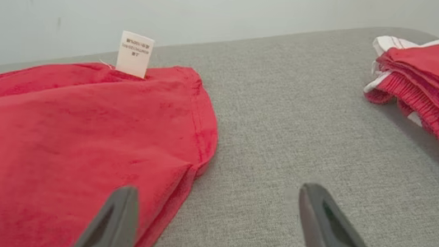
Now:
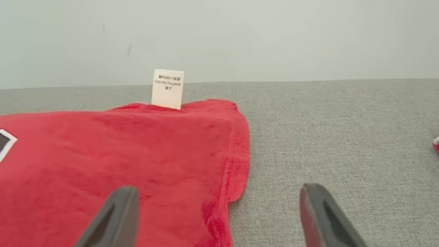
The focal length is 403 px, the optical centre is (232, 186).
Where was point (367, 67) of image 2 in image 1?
[306, 20]
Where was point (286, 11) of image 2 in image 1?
out of view
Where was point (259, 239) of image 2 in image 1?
[195, 202]
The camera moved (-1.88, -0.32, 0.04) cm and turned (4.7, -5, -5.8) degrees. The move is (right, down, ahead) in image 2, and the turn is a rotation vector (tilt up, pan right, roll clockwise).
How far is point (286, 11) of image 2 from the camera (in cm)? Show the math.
Match in image 1: out of view, so can't triangulate
Depth ≈ 57.8 cm
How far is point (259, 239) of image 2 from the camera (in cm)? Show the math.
Match in image 1: (195, 202)
Lens distortion: small
With the camera's turn undone = (195, 202) rotated by (-4.7, 5, 5.8) degrees = (227, 233)
Shift in x = 227 - 259 = -32 px
Pixels from centre = 227 - 232 = -5 px
Depth = (focal length * move right - pixels from centre * move ahead) / shift = (403 * (-1.88) - (-5) * 0.04) / (-32) = (-757.64 - (-0.2)) / (-32) = -757.44 / (-32) = 23.7 cm
